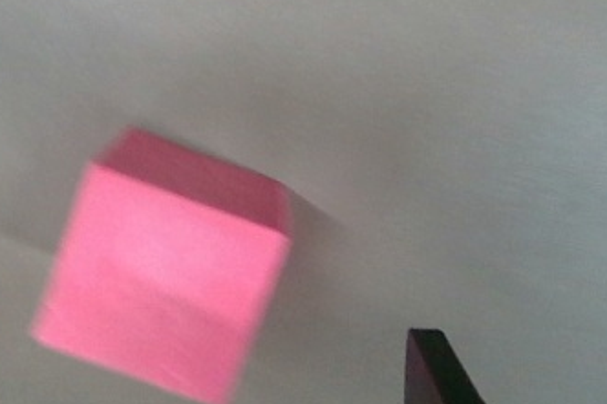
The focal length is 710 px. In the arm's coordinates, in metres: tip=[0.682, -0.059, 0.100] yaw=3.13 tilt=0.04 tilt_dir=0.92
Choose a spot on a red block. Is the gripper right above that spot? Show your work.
Red block: at (167, 286)
Where the gripper would land: (210, 290)
Offset right in the image: about -0.013 m
Offset up in the image: about 0.002 m
Image right, in the arm's axes = (cos(yaw), sin(yaw)) = (cos(3.13), sin(3.13)) = (-1.000, 0.012)
Image up, in the arm's axes = (-sin(yaw), cos(yaw)) = (-0.012, -1.000)
Move = offset right * image right + offset up * image up = -0.013 * (-1.000, 0.012) + 0.002 * (-0.012, -1.000) = (0.013, -0.002) m
New position = tip + move = (0.682, -0.059) + (0.013, -0.002) = (0.695, -0.061) m
Distance to move = sqrt(0.013^2 + (-0.002)^2) = 0.013 m
Lined up (within 0.02 m)? 0.013 < 0.02, so yes
